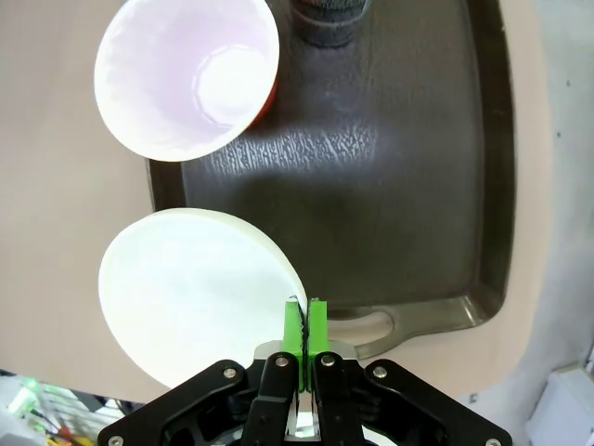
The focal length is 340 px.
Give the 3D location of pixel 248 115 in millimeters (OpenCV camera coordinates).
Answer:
(-22, -50, 141)

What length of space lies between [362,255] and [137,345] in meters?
0.18

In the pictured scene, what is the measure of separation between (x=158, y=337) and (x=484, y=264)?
0.846 ft

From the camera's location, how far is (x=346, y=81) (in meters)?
0.23

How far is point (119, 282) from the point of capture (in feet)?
0.49

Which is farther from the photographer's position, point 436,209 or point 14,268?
point 14,268

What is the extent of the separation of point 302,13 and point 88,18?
0.709ft

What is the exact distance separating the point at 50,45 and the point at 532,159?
46.7 centimetres

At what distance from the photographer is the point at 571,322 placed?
1274mm

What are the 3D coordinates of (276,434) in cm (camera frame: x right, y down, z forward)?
(-0.5, 5.0, 7.2)

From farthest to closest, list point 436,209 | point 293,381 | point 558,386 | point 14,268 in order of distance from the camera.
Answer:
point 558,386, point 14,268, point 436,209, point 293,381

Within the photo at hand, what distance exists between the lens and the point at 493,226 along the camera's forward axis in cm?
24.7

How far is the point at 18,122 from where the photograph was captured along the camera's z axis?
253 millimetres

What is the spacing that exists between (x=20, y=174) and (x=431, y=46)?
1.342ft

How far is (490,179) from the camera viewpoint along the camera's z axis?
24.1 cm

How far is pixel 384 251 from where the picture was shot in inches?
10.52

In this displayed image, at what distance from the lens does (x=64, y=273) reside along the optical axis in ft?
0.97

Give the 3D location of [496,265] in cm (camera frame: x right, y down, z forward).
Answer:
(16.9, 3.0, 25.1)

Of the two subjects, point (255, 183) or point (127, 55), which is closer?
point (127, 55)

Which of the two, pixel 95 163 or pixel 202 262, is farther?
pixel 95 163

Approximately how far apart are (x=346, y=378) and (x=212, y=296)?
86 mm

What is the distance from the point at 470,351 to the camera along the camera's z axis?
0.29 m

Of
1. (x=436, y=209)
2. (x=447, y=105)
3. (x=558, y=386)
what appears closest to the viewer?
(x=447, y=105)
